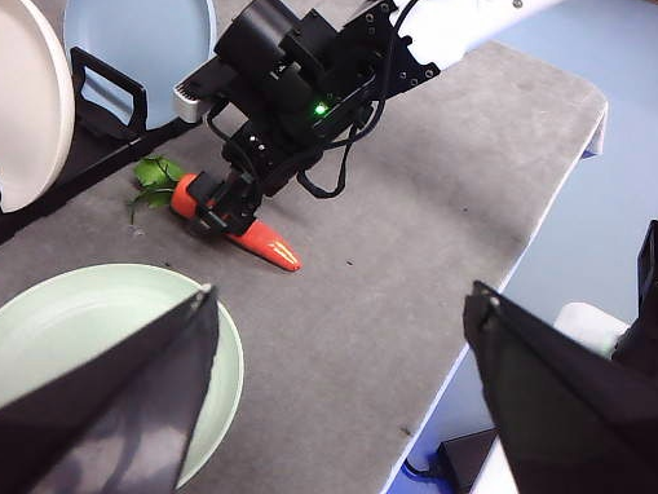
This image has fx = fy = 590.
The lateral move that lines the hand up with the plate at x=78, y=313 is 0.21 metres left.
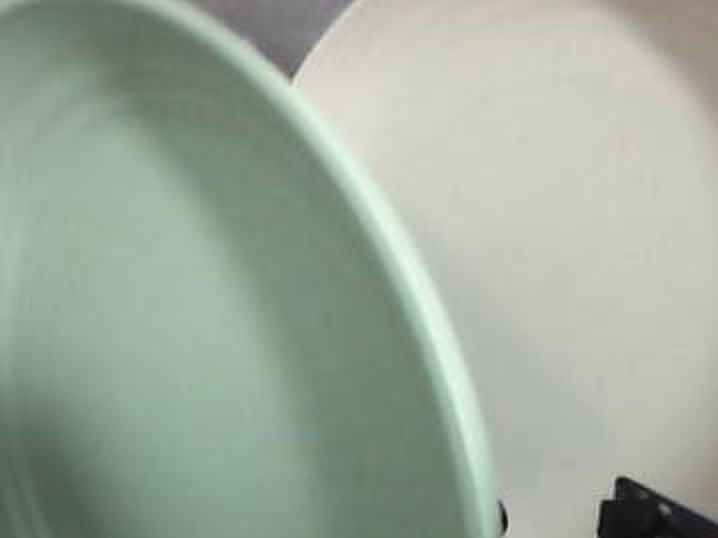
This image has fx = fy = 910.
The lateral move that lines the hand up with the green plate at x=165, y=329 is 0.03 metres left.
